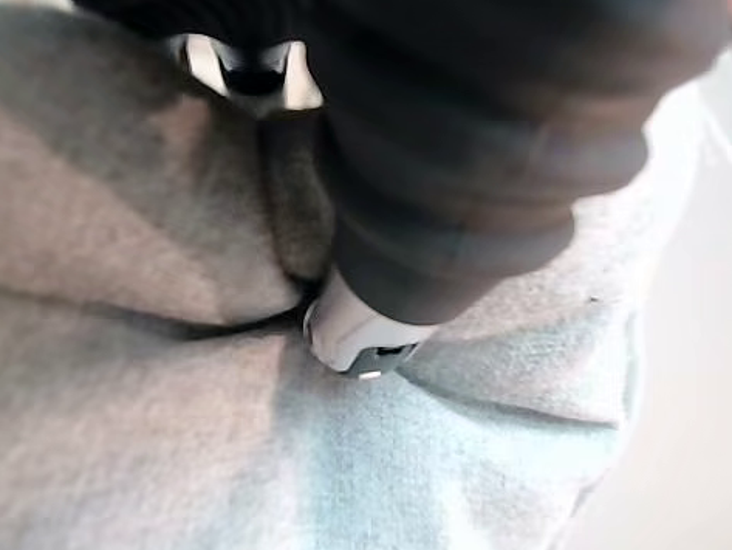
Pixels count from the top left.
Operator: From the camera, how far is pixel <358, 338>? (Unit: mm)
Robot: 95 mm
Operator: Is the separation between the cushion at pixel <68, 433> and the camera under 40 mm?
Robot: Nope
Operator: What is the Euclidean distance between pixel <540, 400> and the cushion at pixel <68, 433>? (Unit: mm)
Robot: 99 mm
Operator: Need depth of pixel <341, 169> from the camera. (Unit: mm)
Robot: 69 mm
